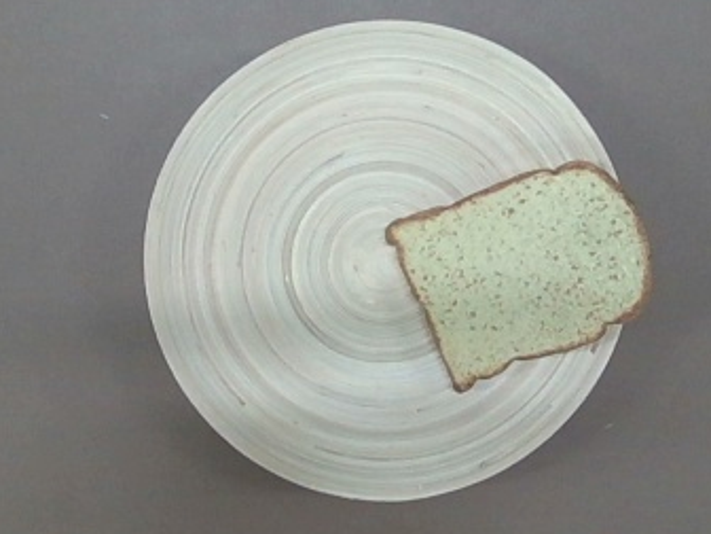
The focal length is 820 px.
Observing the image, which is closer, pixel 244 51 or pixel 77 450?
pixel 244 51

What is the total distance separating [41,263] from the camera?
1.774 feet

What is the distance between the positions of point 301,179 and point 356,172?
3.5 cm

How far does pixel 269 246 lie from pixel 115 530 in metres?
0.23

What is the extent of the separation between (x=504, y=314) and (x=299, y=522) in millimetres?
208

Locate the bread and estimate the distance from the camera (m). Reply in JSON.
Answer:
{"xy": [523, 274], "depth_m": 0.498}

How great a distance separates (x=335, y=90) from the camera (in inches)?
19.65

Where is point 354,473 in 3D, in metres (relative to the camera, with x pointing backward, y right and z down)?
(-0.533, -0.001, 0.134)

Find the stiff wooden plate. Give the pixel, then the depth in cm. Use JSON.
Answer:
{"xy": [290, 274], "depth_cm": 53.3}

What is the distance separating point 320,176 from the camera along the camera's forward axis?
52.0 centimetres

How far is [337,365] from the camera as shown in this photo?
0.54 meters

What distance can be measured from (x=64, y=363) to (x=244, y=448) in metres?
0.14

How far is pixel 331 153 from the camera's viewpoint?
51.6cm

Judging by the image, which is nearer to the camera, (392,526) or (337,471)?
(337,471)

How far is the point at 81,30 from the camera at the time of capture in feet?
1.70

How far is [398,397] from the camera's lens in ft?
1.77

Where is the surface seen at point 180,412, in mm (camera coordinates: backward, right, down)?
(-559, -119, 99)

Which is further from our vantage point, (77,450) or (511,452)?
(77,450)

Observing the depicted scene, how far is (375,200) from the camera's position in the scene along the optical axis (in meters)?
0.53
